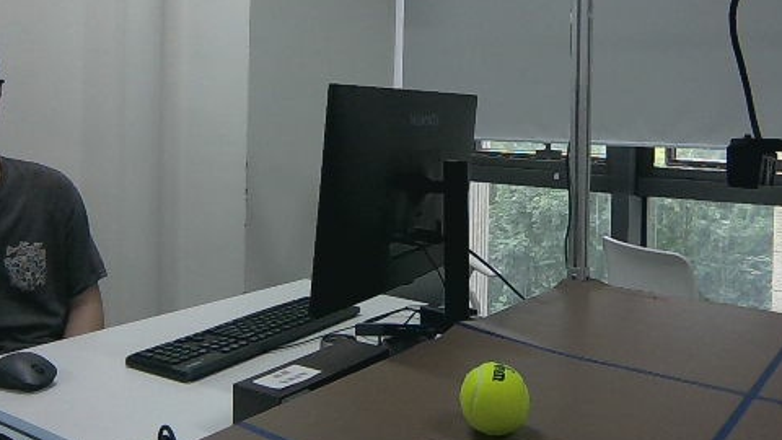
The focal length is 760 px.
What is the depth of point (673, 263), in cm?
202.4
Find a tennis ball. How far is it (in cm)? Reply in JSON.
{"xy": [494, 395], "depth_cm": 72.2}
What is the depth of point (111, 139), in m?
2.496
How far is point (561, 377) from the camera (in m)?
0.899
